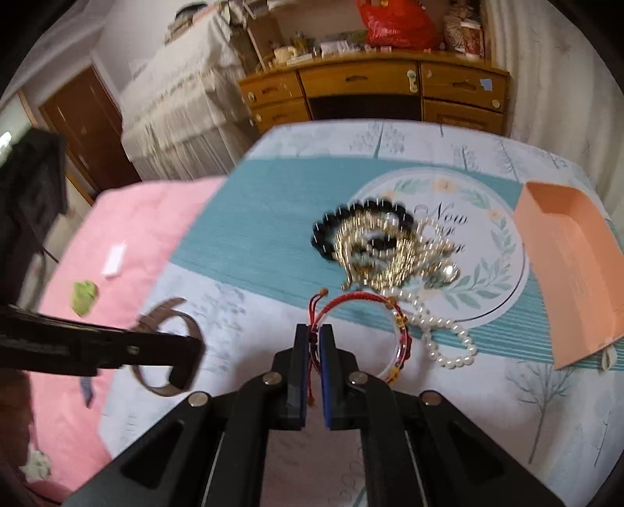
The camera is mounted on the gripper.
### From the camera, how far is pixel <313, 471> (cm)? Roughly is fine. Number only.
13

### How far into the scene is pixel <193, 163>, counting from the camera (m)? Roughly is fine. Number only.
1.35

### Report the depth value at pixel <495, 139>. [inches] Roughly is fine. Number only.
11

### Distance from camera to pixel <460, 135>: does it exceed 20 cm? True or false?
True

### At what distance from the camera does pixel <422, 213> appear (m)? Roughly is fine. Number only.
0.23

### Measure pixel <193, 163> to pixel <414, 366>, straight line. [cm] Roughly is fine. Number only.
168

